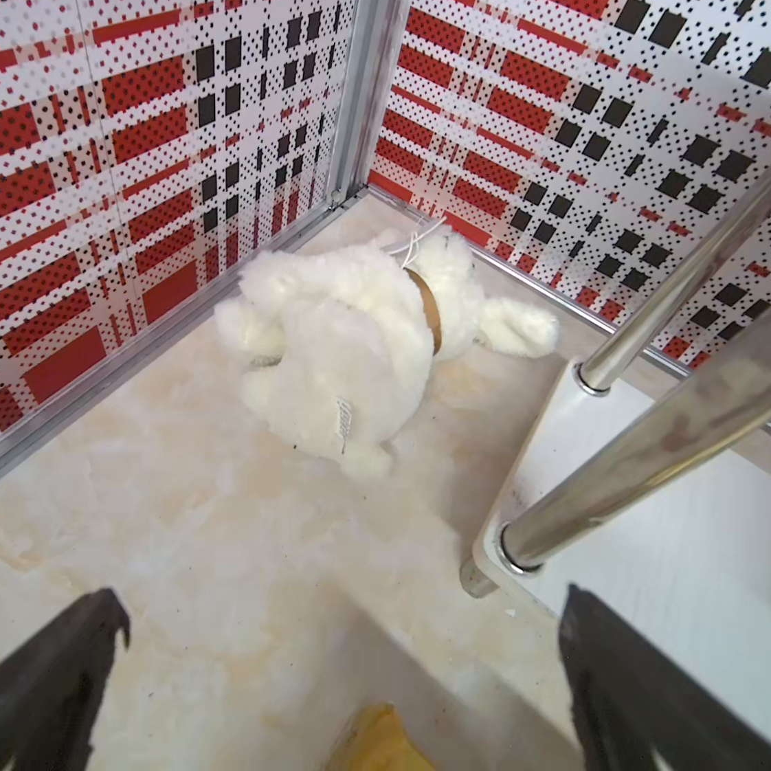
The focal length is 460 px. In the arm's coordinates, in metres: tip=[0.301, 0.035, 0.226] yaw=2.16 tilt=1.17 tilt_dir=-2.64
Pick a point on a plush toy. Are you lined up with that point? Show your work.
Plush toy: at (345, 345)
Where the gripper would land, going straight down: (256, 712)
Error right in the image ≈ 0.031 m
Error up in the image ≈ 0.165 m
Image right, in the arm's axes = (cos(yaw), sin(yaw)) = (cos(2.16), sin(2.16)) = (-0.556, 0.831)
Image up, in the arm's axes = (-sin(yaw), cos(yaw)) = (-0.831, -0.556)
Move = error right · image right + error up · image up = 0.031 · (-0.556, 0.831) + 0.165 · (-0.831, -0.556) = (-0.154, -0.066) m
Target = tip + move = (0.301, 0.035) + (-0.154, -0.066) = (0.147, -0.031) m
Distance to move = √((-0.154)² + (-0.066)²) = 0.168 m
Lined up (within 0.02 m)? 0.168 ≥ 0.02, so no
